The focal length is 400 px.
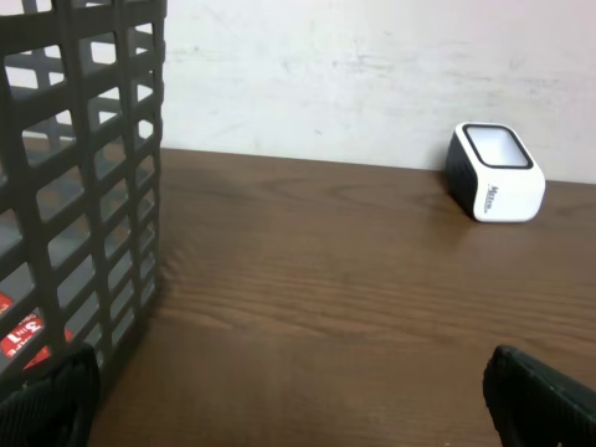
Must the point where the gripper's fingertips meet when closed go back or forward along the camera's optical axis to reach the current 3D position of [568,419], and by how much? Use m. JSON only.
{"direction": "back", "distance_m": 0.026}

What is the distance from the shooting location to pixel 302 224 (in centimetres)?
45.2

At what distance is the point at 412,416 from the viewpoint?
26.8cm

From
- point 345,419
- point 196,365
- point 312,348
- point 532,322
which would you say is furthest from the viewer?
point 532,322

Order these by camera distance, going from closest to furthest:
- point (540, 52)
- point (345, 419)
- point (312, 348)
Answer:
point (345, 419)
point (312, 348)
point (540, 52)

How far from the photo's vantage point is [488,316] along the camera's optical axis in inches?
13.93

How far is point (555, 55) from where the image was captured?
52.3cm

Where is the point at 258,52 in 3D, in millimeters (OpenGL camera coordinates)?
(-52, 225, -530)

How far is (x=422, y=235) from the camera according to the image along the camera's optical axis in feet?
1.495

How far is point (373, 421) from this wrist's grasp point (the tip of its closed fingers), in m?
0.200

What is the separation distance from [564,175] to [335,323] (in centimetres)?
48.6

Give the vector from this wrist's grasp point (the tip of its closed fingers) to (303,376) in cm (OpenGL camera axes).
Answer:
(0.7, -7.5, -19.1)

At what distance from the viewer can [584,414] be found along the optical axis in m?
0.066

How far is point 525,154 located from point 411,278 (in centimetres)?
24.2

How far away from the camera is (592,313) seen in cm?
36.9

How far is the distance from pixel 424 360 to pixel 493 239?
216mm

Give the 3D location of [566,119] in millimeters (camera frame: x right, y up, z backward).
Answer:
(374, 145, -565)

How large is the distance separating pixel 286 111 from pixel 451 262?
11.98 inches

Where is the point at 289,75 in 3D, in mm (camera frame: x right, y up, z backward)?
(-11, 200, -543)

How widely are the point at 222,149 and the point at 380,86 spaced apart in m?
0.242

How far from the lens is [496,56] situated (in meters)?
0.525

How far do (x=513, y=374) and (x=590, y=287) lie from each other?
1.310 feet

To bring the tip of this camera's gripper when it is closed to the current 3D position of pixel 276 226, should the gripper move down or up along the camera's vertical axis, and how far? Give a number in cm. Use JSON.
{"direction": "up", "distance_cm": 3.0}

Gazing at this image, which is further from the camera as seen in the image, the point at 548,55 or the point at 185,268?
the point at 548,55

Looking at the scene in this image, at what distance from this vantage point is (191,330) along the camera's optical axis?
312 mm

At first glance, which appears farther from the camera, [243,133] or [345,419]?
[243,133]

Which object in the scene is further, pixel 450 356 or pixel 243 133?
pixel 243 133
